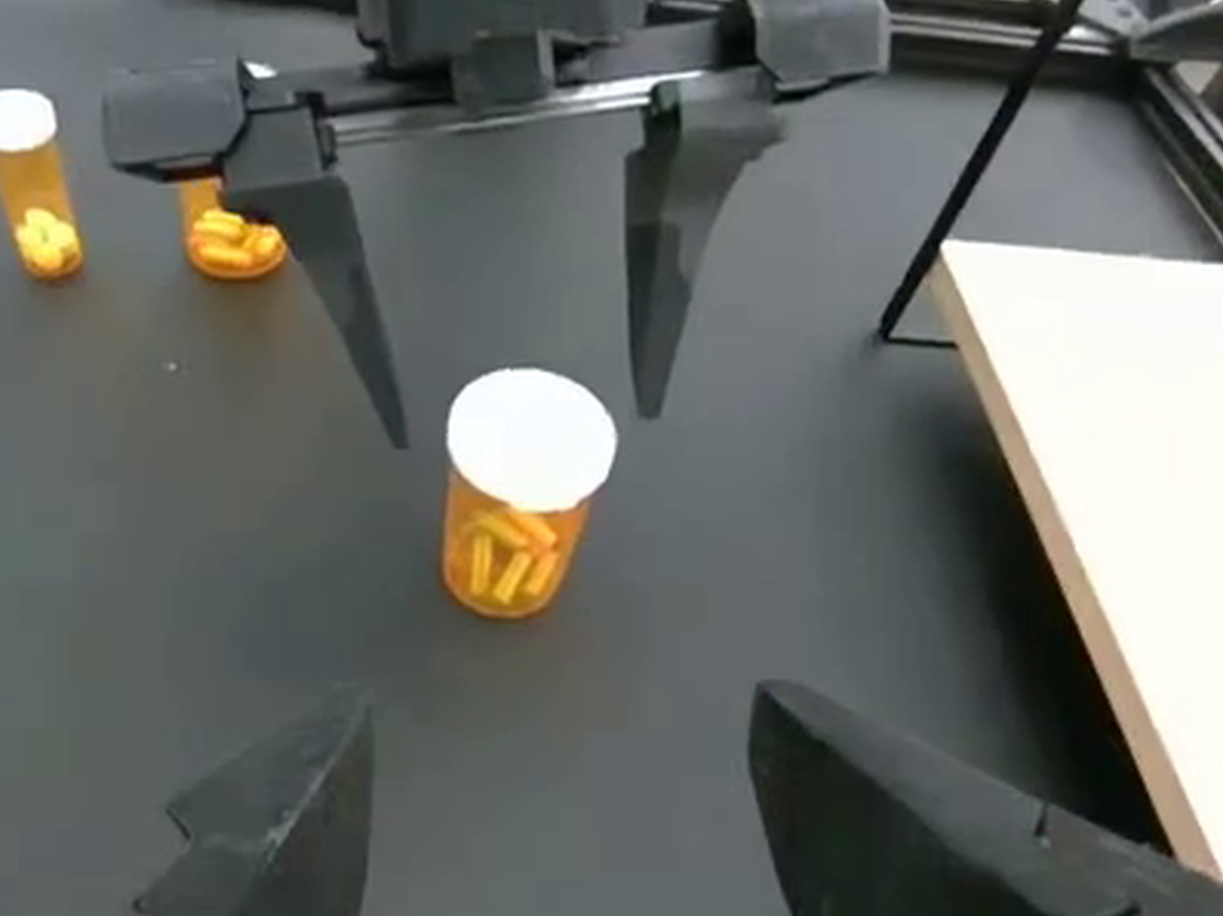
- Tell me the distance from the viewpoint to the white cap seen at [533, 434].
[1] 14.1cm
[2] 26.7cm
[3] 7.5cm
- [2]
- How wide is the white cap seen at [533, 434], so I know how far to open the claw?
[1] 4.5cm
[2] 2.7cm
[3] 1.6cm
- [1]
